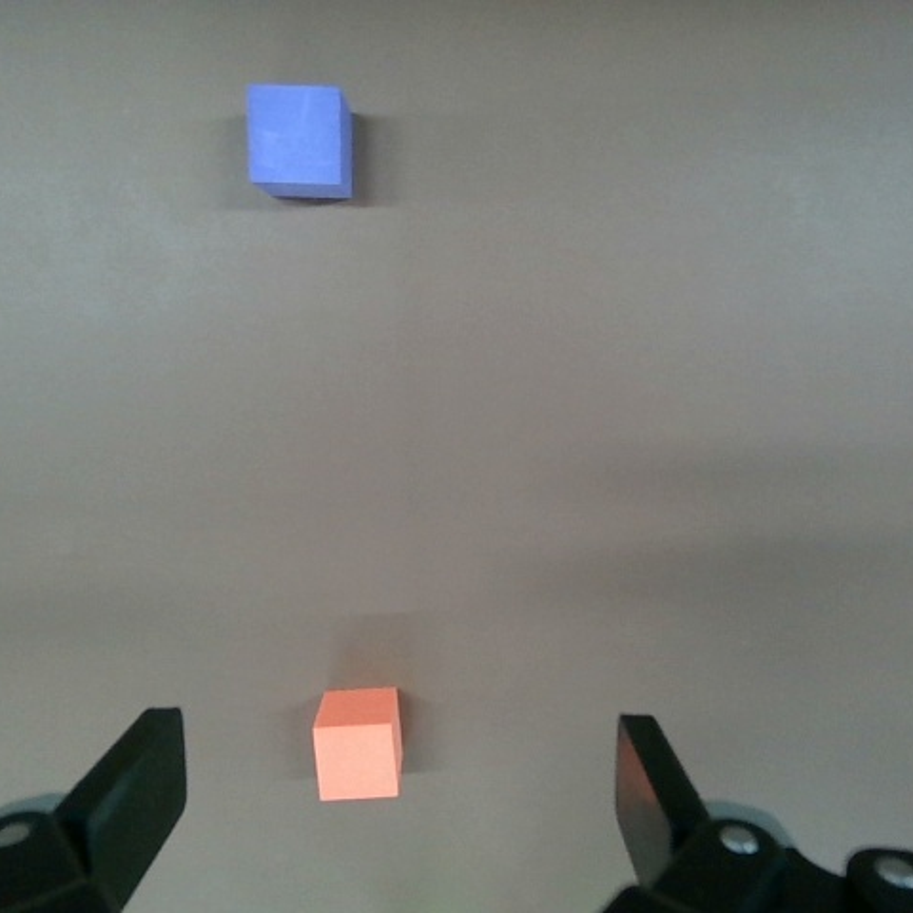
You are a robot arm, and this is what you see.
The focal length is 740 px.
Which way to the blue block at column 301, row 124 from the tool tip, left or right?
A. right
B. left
B
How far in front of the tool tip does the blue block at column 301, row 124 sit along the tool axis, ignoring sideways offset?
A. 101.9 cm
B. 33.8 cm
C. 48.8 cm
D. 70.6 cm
B
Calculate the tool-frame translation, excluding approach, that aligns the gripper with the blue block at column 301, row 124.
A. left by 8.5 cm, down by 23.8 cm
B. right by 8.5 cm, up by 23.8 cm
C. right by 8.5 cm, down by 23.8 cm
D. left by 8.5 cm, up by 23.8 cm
D
